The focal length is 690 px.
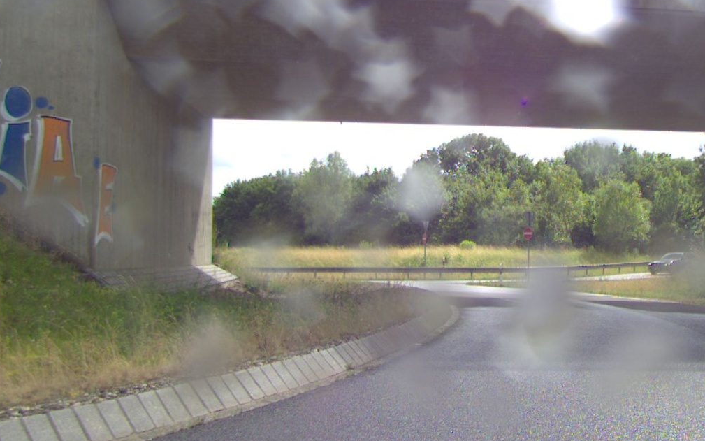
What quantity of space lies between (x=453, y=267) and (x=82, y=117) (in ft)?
125

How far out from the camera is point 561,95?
18.3m

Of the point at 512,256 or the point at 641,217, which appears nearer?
the point at 512,256

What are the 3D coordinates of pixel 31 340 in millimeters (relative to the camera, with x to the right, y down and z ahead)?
(-3318, 1214, 7705)

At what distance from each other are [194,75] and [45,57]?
4.23 metres

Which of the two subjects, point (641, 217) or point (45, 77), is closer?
point (45, 77)

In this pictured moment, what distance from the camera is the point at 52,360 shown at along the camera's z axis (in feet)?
21.9

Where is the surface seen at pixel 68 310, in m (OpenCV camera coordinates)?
(-3.79, 1.18, 9.90)

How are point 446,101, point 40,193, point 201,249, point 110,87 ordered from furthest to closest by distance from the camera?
point 201,249, point 446,101, point 110,87, point 40,193

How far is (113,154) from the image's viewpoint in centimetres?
1453

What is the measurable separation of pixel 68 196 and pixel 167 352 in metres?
6.78

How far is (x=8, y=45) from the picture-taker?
43.6ft

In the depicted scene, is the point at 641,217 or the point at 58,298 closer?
the point at 58,298

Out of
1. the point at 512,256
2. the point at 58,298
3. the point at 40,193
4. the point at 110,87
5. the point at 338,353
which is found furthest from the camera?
the point at 512,256

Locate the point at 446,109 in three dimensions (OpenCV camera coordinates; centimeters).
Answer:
(291, -326, 2094)

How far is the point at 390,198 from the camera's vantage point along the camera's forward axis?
7703 cm

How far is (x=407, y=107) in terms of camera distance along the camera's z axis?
821 inches

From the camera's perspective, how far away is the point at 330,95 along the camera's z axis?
758 inches

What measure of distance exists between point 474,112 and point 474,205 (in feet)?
157

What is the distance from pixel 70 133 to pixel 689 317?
12.6m

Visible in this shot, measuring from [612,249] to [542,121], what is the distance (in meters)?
40.0

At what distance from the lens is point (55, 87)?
1321 cm

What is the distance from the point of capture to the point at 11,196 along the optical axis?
13140mm
